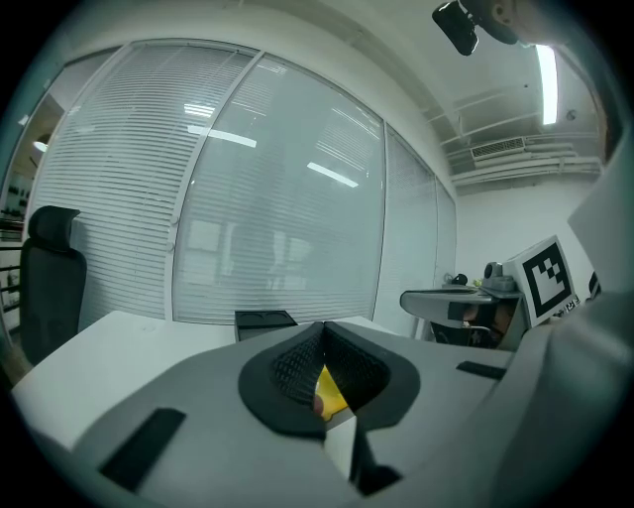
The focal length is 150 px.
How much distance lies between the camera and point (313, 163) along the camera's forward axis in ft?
2.196

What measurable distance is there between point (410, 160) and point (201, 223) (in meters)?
1.670

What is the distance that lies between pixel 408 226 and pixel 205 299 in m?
1.359

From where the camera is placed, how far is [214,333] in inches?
16.45

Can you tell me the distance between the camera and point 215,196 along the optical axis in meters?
0.478

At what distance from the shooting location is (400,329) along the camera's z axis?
110.1cm

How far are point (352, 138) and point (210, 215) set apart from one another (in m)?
0.895

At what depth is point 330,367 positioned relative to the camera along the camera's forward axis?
0.092 metres

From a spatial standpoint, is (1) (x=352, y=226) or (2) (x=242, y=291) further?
(1) (x=352, y=226)

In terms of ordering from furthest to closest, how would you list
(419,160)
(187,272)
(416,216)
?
(419,160) → (416,216) → (187,272)

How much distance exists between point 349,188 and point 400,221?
1.731ft

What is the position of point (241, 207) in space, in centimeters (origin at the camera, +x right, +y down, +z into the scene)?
(-29.8, -17.2, 52.8)

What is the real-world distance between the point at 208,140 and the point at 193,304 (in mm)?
645

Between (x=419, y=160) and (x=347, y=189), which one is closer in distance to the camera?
(x=347, y=189)

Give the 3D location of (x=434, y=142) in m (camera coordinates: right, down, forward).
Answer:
(1.742, -1.651, 1.602)

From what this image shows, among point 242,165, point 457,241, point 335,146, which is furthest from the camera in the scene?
point 457,241

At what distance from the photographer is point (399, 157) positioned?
41.80 inches

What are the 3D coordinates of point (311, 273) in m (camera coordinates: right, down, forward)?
(-0.031, 0.098, 0.683)

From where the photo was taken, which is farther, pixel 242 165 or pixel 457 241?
pixel 457 241

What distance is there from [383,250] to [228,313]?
2.992ft

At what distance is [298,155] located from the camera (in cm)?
63.1

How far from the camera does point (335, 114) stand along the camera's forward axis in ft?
2.386

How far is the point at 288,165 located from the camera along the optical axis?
2.004ft
